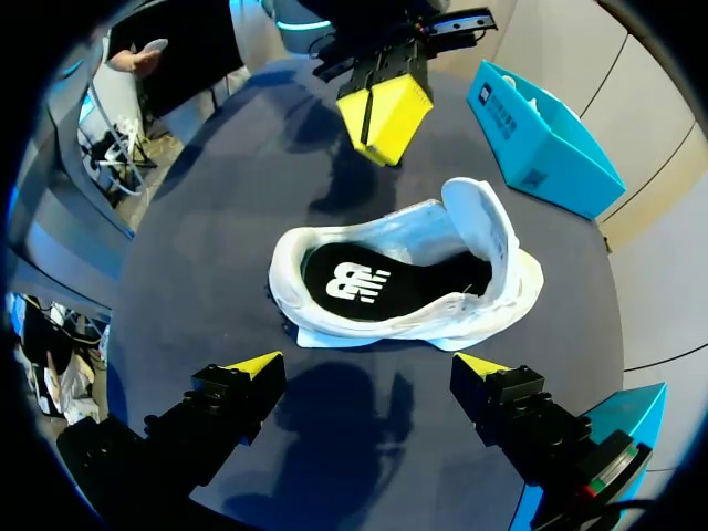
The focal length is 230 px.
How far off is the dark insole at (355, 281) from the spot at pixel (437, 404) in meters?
0.158 m
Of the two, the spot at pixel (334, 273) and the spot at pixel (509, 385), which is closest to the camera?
The spot at pixel (509, 385)
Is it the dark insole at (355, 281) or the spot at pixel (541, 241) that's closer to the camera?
The dark insole at (355, 281)
